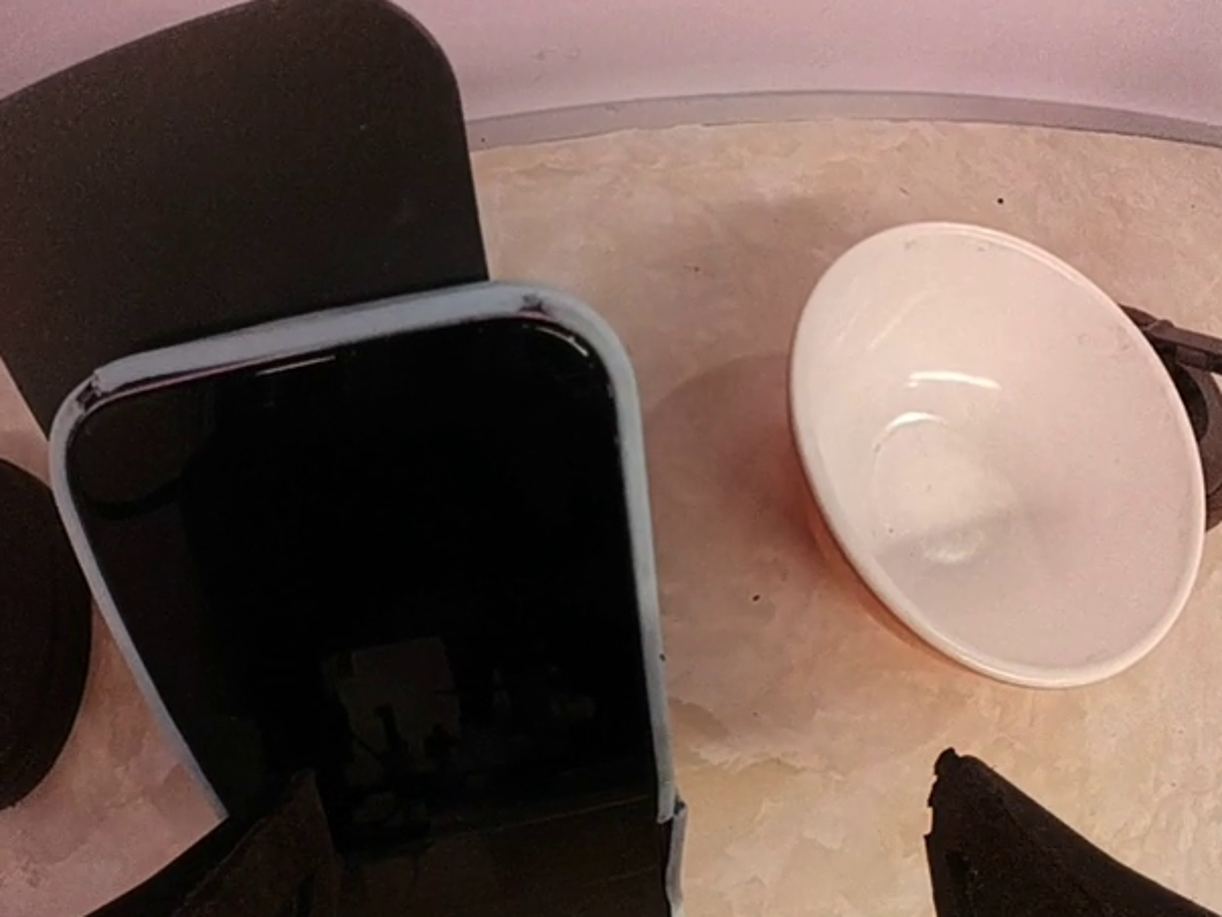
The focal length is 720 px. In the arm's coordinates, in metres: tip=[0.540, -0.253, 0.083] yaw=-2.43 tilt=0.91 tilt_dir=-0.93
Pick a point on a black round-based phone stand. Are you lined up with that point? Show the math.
Black round-based phone stand: pixel (33, 614)
Going straight down, the gripper lands at: (623, 809)
Error right in the picture ~ -0.158 m
Error up in the picture ~ 0.032 m
Picture right, in the arm's axes = (cos(yaw), sin(yaw)) = (cos(-2.43), sin(-2.43)) = (-0.757, -0.653)
Picture up, in the arm's axes = (-sin(yaw), cos(yaw)) = (0.653, -0.757)
Move = error right * picture right + error up * picture up = -0.158 * (-0.757, -0.653) + 0.032 * (0.653, -0.757) = (0.141, 0.079) m
Goal = tip + move = (0.540, -0.253) + (0.141, 0.079) = (0.681, -0.174) m
Distance to move = sqrt(0.141**2 + 0.079**2) = 0.162 m
Lined up (within 0.02 m)? 0.162 >= 0.02, so no
